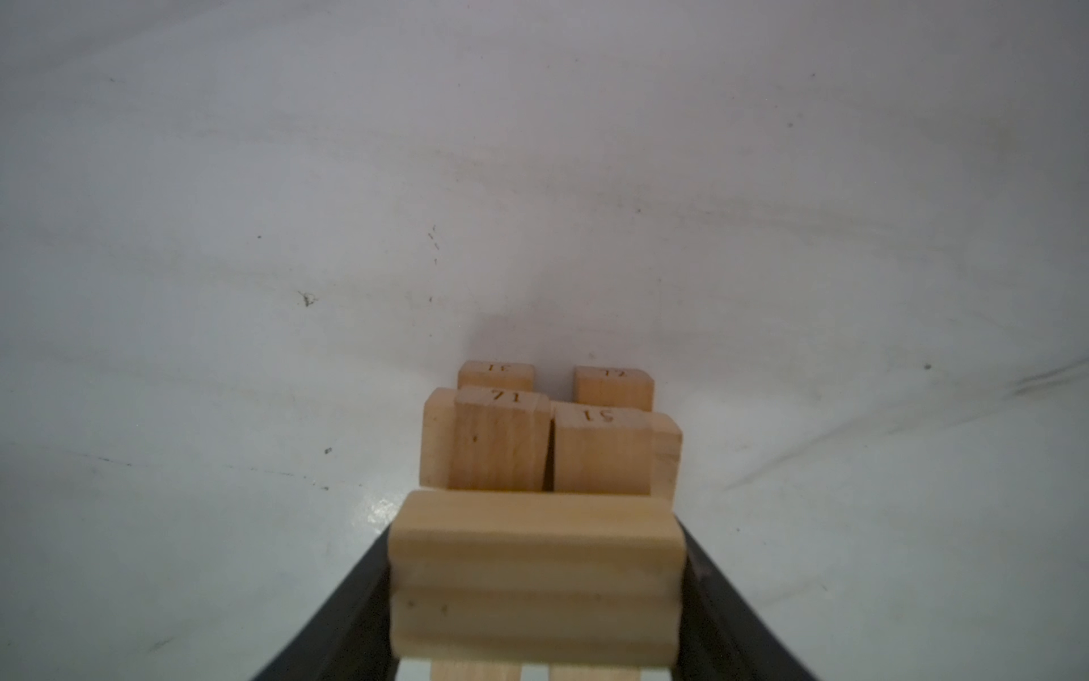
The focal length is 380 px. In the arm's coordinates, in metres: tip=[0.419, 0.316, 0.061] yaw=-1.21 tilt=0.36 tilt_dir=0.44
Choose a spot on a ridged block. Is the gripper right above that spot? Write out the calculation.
Ridged block: at (533, 565)
Going straight down, the gripper lands at: (527, 539)
Offset right in the picture: about 0.002 m
Offset up in the picture: about 0.006 m (measured in the arm's xy plane; from this camera angle, the point appears below the landing spot)
Picture right, in the arm's axes = (cos(yaw), sin(yaw)) = (cos(-1.21), sin(-1.21)) = (0.353, -0.936)
Picture up, in the arm's axes = (-sin(yaw), cos(yaw)) = (0.936, 0.353)
Move = offset right * picture right + offset up * picture up = 0.002 * (0.353, -0.936) + 0.006 * (0.936, 0.353) = (0.006, 0.000) m
New position = tip + move = (0.419, 0.316) + (0.006, 0.000) = (0.425, 0.316) m
Length of the move = sqrt(0.006^2 + 0.000^2) = 0.006 m
Lined up (within 0.02 m)? 0.006 < 0.02, so yes
